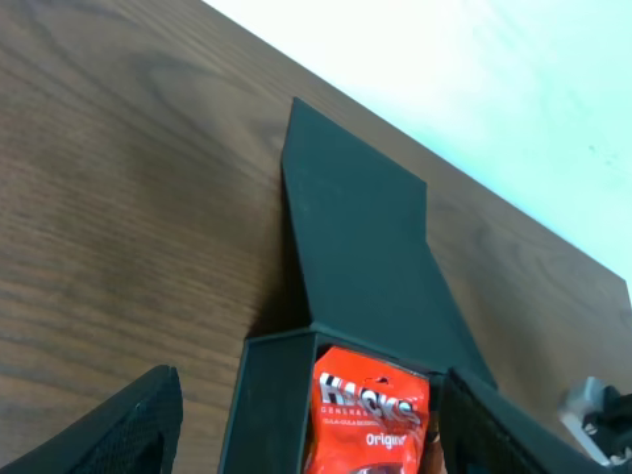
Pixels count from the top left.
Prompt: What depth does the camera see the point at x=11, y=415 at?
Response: about 22.1 centimetres

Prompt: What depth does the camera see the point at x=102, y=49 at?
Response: about 31.1 centimetres

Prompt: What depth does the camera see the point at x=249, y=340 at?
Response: about 31.4 centimetres

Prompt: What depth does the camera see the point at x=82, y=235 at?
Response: about 26.7 centimetres

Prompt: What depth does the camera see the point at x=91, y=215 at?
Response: about 27.4 centimetres

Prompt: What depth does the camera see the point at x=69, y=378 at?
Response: about 24.2 centimetres

